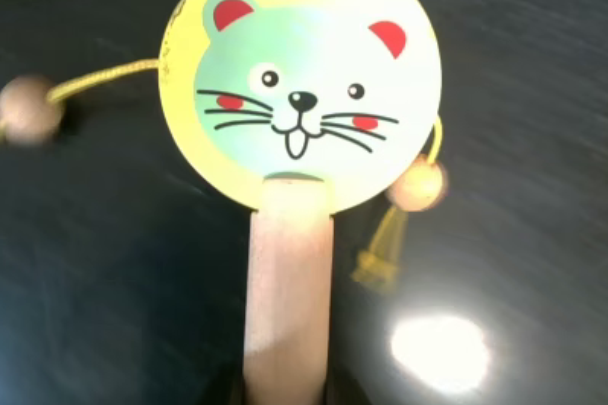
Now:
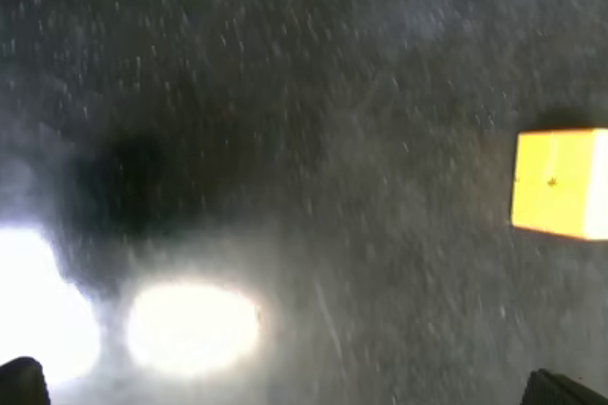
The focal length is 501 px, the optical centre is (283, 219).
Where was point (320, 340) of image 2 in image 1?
out of view
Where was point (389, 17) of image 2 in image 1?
out of view
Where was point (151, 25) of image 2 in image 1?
out of view
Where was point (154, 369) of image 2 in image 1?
out of view
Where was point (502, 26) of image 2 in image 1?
out of view
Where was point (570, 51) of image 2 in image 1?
out of view
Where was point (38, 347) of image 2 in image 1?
out of view
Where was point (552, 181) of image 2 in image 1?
out of view
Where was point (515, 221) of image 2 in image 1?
out of view
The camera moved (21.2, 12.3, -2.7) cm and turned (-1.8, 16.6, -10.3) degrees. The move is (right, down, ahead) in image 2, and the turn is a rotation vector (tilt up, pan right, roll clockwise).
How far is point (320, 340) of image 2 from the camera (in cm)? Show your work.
Same point in image 1: out of view, so can't triangulate
Estimated depth ≈ 24.6 cm
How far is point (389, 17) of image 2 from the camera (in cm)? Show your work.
Same point in image 1: out of view, so can't triangulate
Estimated depth ≈ 23.4 cm
